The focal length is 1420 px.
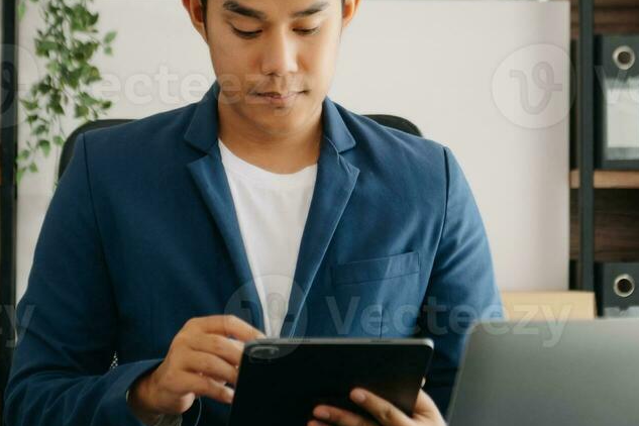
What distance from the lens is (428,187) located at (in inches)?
65.9

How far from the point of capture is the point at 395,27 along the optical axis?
9.41ft

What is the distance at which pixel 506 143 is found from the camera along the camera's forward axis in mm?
2895

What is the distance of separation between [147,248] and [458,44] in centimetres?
143

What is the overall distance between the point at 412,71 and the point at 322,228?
4.42 ft

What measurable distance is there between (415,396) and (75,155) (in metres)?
0.60

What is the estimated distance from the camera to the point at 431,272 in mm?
1670

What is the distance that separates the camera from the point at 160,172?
1.62 m

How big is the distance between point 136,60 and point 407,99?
0.55 m

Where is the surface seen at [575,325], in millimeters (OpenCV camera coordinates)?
(193, 84, 1074)

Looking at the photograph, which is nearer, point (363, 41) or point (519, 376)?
point (519, 376)

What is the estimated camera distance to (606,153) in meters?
2.88

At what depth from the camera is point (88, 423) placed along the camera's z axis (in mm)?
1421

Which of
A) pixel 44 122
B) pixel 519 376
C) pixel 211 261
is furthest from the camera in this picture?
pixel 44 122

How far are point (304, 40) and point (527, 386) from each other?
592 millimetres

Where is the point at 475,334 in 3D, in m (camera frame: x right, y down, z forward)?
(0.11, 0.09, 1.05)

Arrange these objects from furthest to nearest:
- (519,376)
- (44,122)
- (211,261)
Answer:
(44,122), (211,261), (519,376)

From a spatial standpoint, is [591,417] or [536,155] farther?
[536,155]

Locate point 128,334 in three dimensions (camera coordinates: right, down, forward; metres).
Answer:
(-0.22, 0.14, 1.62)

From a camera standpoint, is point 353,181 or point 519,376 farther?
point 353,181

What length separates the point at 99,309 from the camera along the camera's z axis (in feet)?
5.32

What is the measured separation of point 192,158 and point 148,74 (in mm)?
1255

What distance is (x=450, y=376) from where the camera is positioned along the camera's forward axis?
1.60 m
